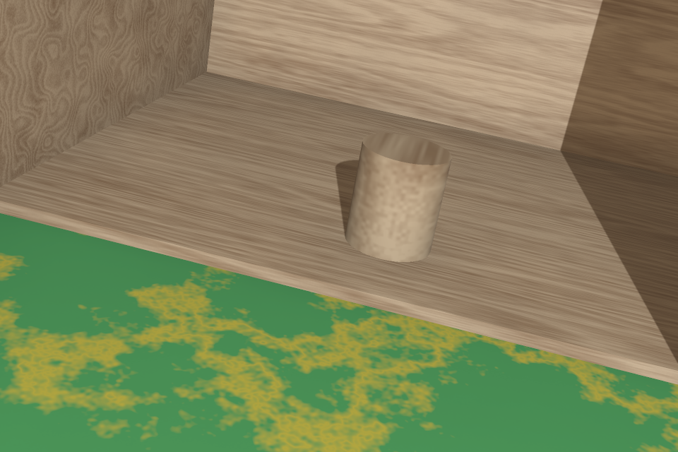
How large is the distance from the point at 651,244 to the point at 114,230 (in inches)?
11.13

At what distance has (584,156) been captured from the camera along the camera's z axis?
613mm

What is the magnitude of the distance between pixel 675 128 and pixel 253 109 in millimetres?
285

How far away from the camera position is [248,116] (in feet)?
1.85

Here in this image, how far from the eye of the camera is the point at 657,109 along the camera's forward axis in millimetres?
593

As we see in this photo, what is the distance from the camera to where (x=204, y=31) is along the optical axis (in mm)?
625

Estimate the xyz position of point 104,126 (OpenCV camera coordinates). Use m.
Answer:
(-0.133, -0.057, 0.498)

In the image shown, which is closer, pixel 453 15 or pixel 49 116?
pixel 49 116

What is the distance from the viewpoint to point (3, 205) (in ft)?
1.28

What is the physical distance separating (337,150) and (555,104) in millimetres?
171

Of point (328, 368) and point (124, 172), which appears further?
point (124, 172)

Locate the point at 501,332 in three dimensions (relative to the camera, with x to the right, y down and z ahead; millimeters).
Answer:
(67, 44, 361)

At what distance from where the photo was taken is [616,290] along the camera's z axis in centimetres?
41.2

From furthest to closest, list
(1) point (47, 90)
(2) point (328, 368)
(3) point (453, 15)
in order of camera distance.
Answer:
1. (3) point (453, 15)
2. (1) point (47, 90)
3. (2) point (328, 368)

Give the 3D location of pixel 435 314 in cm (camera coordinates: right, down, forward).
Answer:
(4.0, 3.7, 36.4)

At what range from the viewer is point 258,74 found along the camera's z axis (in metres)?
0.64

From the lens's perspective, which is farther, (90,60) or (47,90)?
(90,60)

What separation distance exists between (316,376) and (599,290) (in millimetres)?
162

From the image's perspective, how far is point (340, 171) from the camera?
49.9 cm

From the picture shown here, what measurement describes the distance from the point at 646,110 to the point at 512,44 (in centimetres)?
10.1

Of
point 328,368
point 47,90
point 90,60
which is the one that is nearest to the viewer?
point 328,368

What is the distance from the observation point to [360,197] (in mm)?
398

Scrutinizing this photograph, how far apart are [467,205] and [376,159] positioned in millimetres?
112
